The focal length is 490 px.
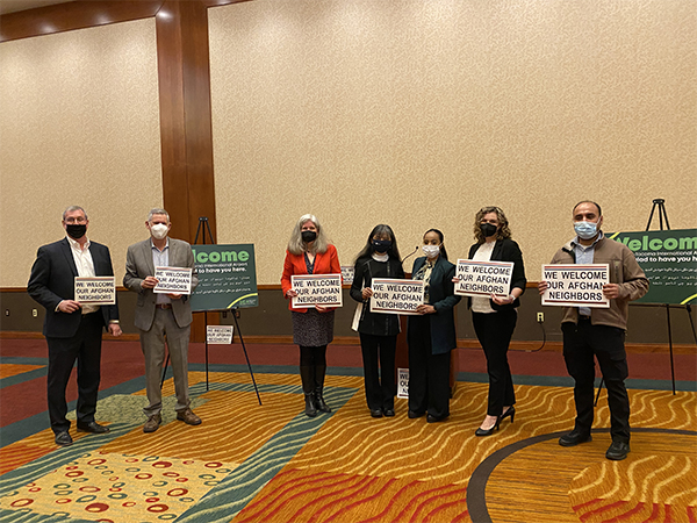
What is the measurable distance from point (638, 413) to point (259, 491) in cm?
301

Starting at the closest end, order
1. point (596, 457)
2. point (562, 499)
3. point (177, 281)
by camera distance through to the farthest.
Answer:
point (562, 499) → point (596, 457) → point (177, 281)

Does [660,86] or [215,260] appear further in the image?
[660,86]

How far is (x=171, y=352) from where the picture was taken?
151 inches

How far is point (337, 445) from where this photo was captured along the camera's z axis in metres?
3.33

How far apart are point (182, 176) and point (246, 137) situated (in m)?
1.16

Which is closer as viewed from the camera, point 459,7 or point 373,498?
point 373,498

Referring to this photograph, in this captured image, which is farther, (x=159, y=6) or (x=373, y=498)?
(x=159, y=6)

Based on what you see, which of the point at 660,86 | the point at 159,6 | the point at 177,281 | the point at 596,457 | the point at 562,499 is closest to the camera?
the point at 562,499

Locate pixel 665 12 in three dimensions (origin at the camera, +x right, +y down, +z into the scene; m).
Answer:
(3.75, -2.96, 5.79)

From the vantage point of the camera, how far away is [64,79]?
26.7 ft

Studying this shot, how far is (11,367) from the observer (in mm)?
6309

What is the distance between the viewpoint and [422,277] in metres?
3.79

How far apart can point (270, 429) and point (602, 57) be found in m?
5.76

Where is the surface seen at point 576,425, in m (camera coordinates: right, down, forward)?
(1.53, 1.10, 3.27)

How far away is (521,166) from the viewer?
6.32 m

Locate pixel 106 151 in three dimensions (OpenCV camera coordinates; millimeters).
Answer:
(-3936, -1784, 7938)

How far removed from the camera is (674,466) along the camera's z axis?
2.87 m

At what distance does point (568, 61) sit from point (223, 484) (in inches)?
240

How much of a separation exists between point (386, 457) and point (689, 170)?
17.0ft

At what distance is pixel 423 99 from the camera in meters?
6.66

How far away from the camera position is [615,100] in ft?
19.6

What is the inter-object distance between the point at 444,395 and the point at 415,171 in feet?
12.3
